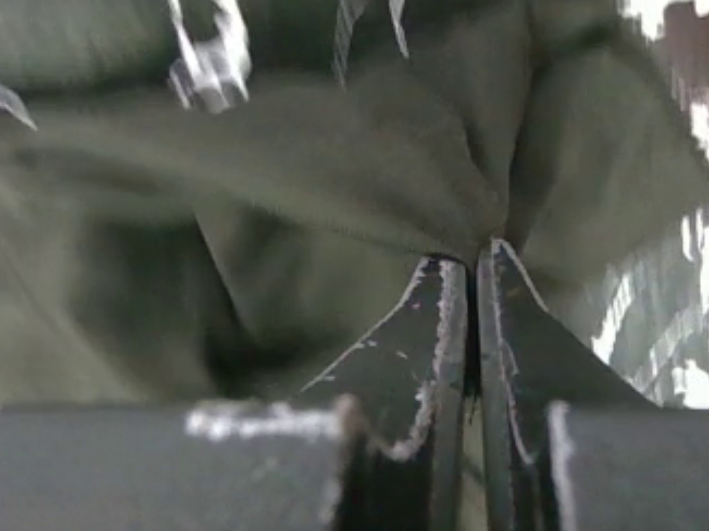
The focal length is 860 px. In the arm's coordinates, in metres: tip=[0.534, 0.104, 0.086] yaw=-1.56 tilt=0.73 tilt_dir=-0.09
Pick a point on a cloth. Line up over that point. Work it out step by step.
Cloth: pixel (133, 247)
Spot straight below the gripper: (453, 188)
Gap right in the picture ~ -0.081 m
Gap up in the picture ~ -0.014 m
Picture right, in the arm's axes = (cos(yaw), sin(yaw)) = (cos(-1.56), sin(-1.56)) = (0.011, -1.000)
Picture up, in the arm's axes = (-sin(yaw), cos(yaw)) = (1.000, 0.011)
Move = gap right * picture right + gap up * picture up = -0.081 * (0.011, -1.000) + (-0.014) * (1.000, 0.011) = (-0.015, 0.081) m
New position = tip + move = (0.534, 0.104) + (-0.015, 0.081) = (0.519, 0.185) m
Distance to move = sqrt((-0.015)**2 + 0.081**2) = 0.082 m
Lined up to begin with (within 0.02 m)? 0.082 >= 0.02, so no
